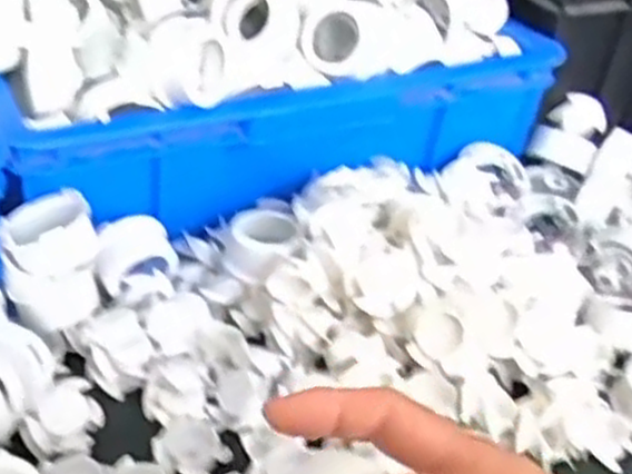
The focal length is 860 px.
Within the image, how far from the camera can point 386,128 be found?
62.0 cm

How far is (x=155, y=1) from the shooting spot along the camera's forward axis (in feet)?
1.86

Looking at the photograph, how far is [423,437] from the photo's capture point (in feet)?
0.95

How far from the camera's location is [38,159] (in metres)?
0.49

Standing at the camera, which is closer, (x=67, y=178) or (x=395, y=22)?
(x=67, y=178)

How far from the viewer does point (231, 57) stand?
22.13 inches

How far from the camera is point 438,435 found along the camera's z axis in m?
0.29

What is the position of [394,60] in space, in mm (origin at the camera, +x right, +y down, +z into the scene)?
(53, -122, 604)

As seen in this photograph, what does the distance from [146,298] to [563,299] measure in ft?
0.89

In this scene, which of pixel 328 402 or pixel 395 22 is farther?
pixel 395 22

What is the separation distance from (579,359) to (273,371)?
0.19 m

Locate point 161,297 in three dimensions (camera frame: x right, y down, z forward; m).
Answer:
(-0.097, 0.038, 0.536)

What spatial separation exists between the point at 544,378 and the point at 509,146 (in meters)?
0.23

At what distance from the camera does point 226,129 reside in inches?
21.56

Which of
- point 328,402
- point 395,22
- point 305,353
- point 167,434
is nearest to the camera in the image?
point 328,402

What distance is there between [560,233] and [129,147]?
0.31 metres

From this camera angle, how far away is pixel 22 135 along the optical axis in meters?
0.49

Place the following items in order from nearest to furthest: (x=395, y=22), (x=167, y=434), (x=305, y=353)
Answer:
(x=167, y=434) → (x=305, y=353) → (x=395, y=22)

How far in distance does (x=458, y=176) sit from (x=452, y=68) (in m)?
0.08

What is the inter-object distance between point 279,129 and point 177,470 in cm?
23.0

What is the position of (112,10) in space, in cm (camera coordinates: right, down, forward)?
(-14.6, -16.3, 60.6)

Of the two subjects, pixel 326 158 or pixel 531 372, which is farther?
pixel 326 158

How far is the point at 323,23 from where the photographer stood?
0.60 m
